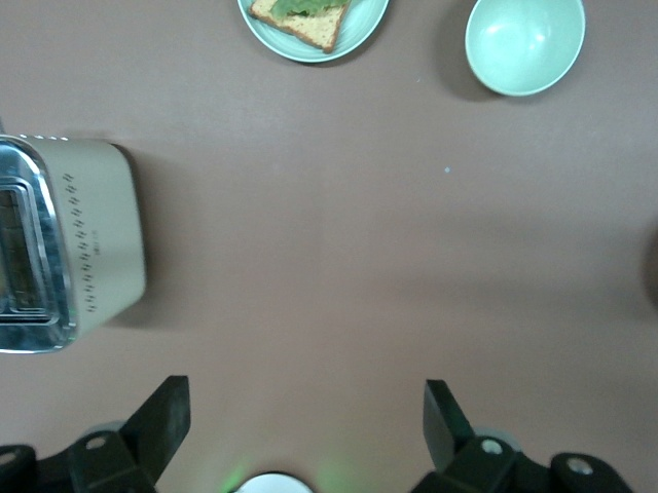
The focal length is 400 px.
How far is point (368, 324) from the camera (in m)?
0.613
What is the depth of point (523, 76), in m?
0.498
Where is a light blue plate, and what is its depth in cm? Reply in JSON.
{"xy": [362, 28], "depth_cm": 50.9}
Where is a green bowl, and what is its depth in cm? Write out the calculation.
Pixel: (524, 43)
Edges: (466, 48), (580, 48)
Size in pixels = 580 − 466 = 114 px
Real size ≈ 13.1 cm
Distance = focal length × real size ÷ size in pixels = 400 × 13.1 ÷ 114 = 46.0 cm
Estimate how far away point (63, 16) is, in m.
0.542
